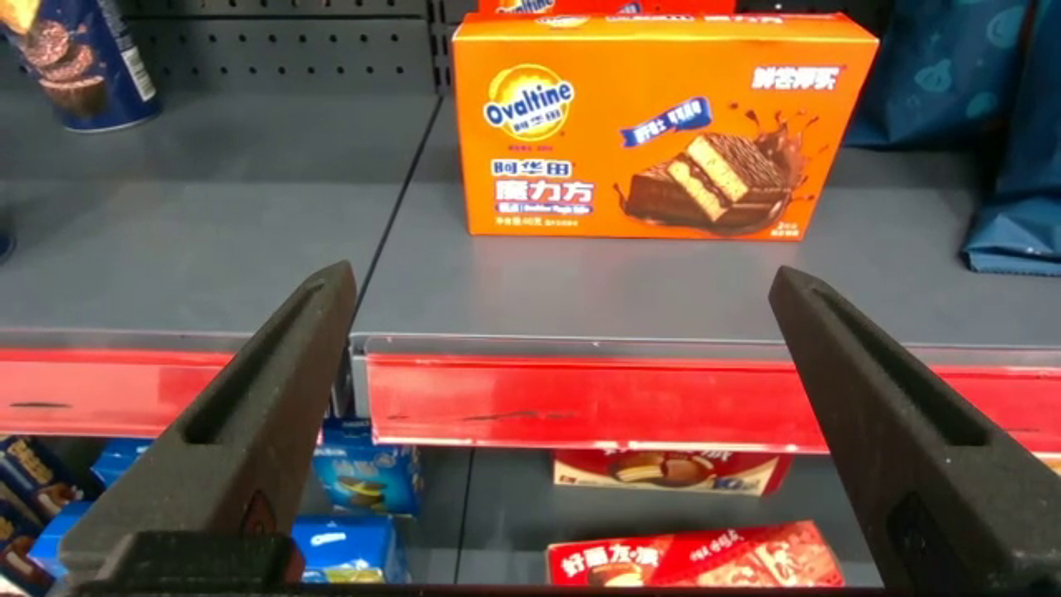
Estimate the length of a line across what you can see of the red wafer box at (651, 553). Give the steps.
Actual span ~ 25.2 cm
Edges: (547, 553), (833, 553)
Apparent span = 833 - 547 = 286 px
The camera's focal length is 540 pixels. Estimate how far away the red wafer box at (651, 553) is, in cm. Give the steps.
Depth = focal length * actual span / apparent span = 540 * 25.2 / 286 = 47.6 cm
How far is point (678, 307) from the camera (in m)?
0.25
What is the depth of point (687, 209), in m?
0.28
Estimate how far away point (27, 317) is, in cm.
24.8
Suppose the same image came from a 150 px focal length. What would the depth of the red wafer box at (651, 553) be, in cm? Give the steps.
Depth = focal length * actual span / apparent span = 150 * 25.2 / 286 = 13.2 cm
